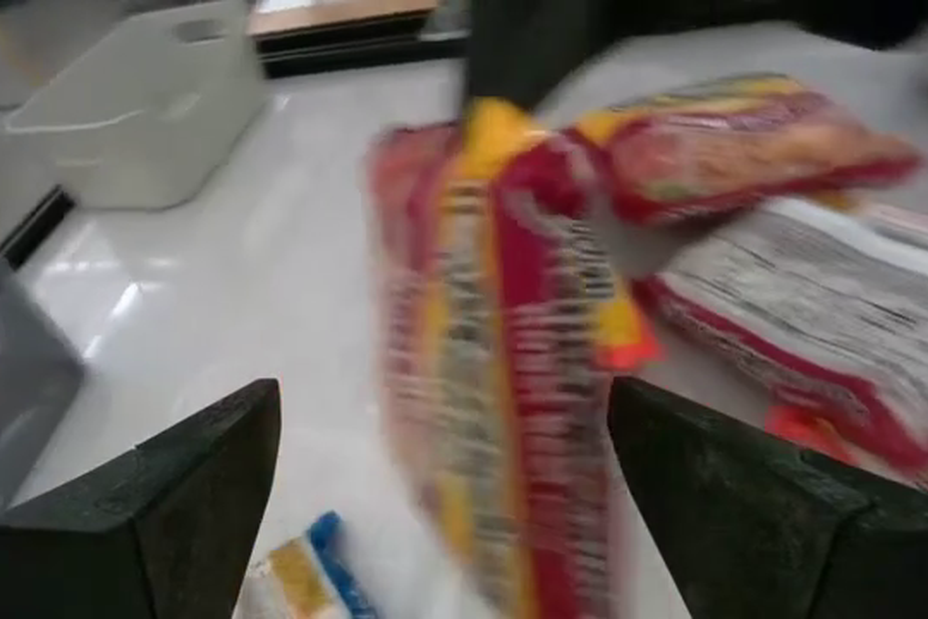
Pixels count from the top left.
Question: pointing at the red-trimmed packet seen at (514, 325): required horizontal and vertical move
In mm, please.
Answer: 12 millimeters to the right / 18 millimeters up

